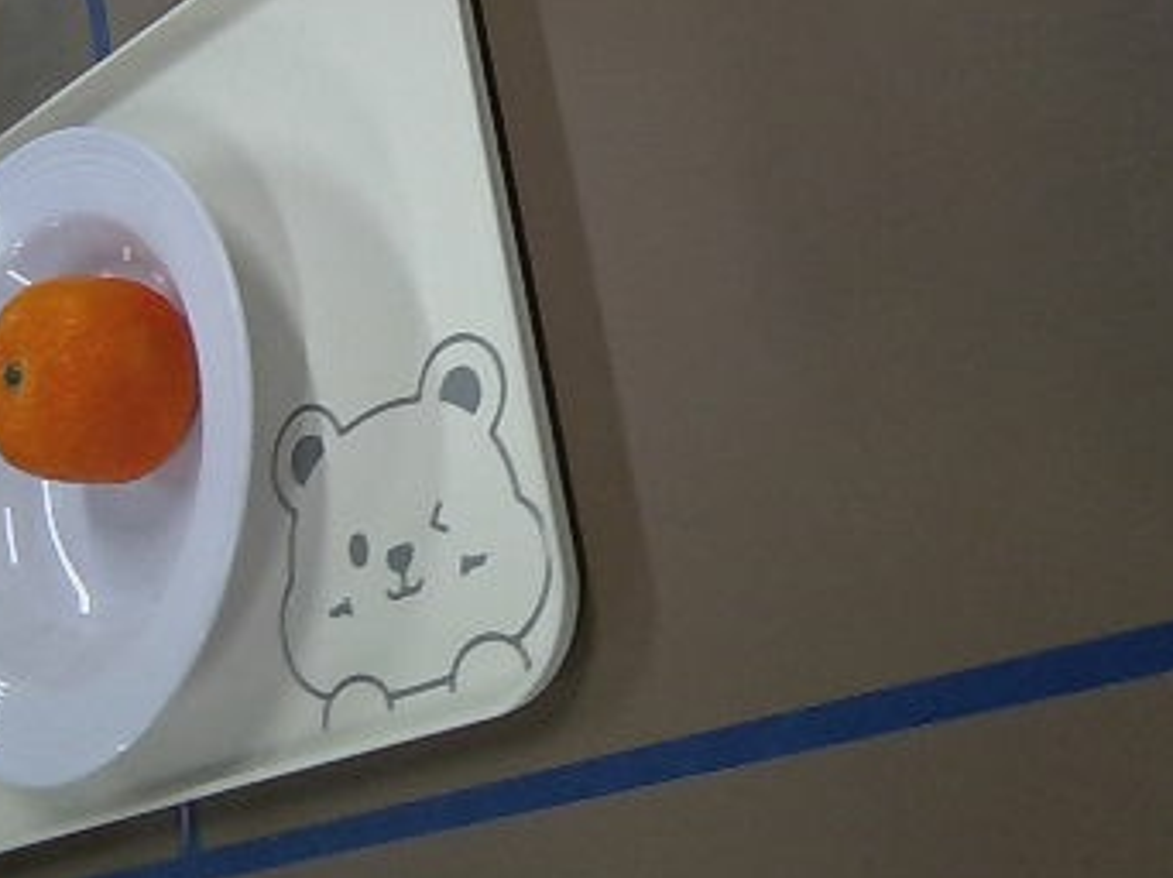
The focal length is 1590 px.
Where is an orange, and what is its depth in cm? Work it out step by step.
Location: (87, 385)
Opposite edges: (87, 276), (87, 481)
Size in the image = 481 - 276 = 205 px
Real size ≈ 6.8 cm
Distance from the camera = focal length × real size / size in the image = 1590 × 6.8 / 205 = 52.7 cm
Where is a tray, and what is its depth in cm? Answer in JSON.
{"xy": [420, 156], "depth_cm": 49.4}
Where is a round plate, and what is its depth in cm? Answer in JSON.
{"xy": [8, 653], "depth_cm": 59.6}
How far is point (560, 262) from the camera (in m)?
0.455
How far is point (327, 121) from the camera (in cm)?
52.2
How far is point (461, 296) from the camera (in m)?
0.476
